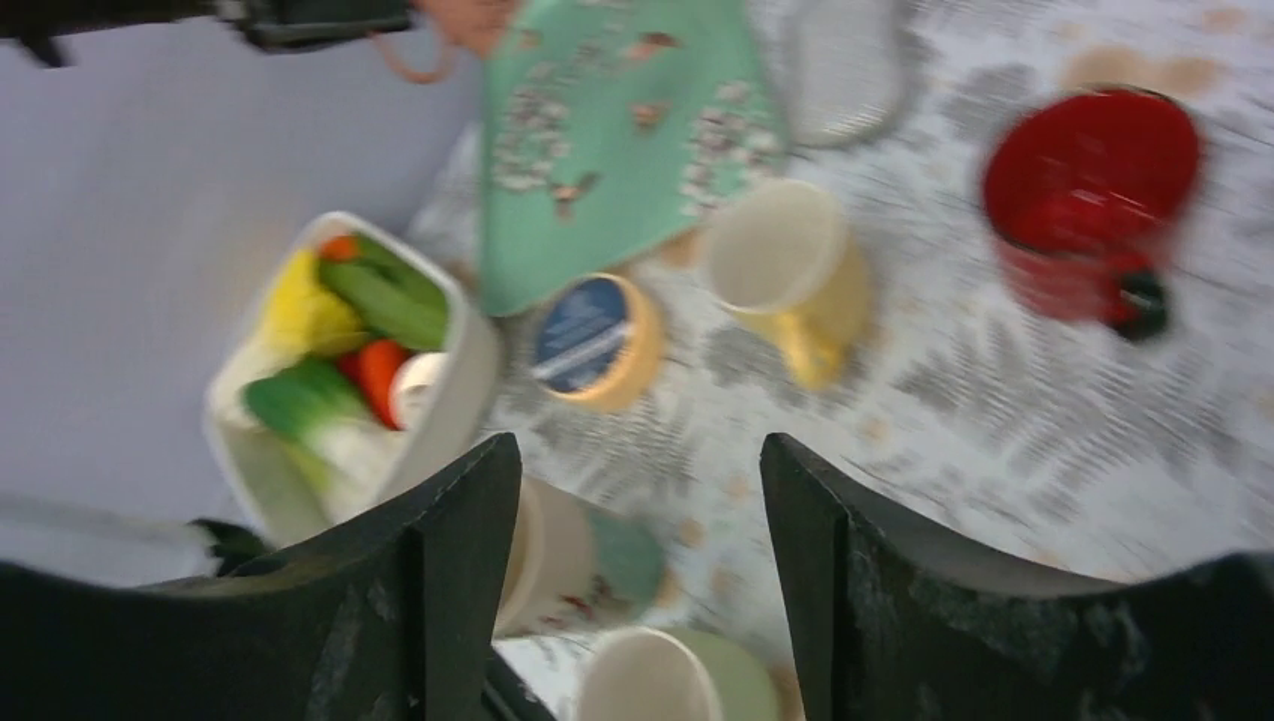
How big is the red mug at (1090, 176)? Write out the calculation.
Physical span ≈ 11.1 cm
Endpoints: (1060, 319), (1110, 88)
Span in pixels = √((1110 - 1060)² + (319 - 88)²) = 236 px
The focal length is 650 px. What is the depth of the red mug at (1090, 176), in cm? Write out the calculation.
Distance from the camera = focal length · physical span / span in pixels = 650 · 11.1 / 236 = 30.6 cm
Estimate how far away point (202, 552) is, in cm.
45.2
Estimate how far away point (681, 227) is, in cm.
51.9
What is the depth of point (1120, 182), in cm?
33.1
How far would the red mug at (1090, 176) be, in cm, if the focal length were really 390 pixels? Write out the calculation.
Distance from the camera = focal length · physical span / span in pixels = 390 · 11.1 / 236 = 18.3 cm
